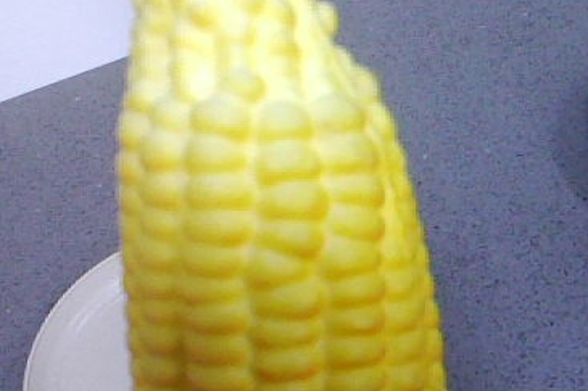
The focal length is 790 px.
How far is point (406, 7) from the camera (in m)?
0.70
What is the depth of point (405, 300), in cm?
9.5
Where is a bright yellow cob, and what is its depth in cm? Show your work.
Location: (285, 343)
Edge pixels: (130, 303), (428, 276)
Size in the image = √((428 - 130)² + (303 - 276)²) = 299 px
Real size ≈ 3.7 cm
Distance from the camera = focal length × real size / size in the image = 790 × 3.7 / 299 = 9.8 cm
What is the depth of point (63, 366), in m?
0.54
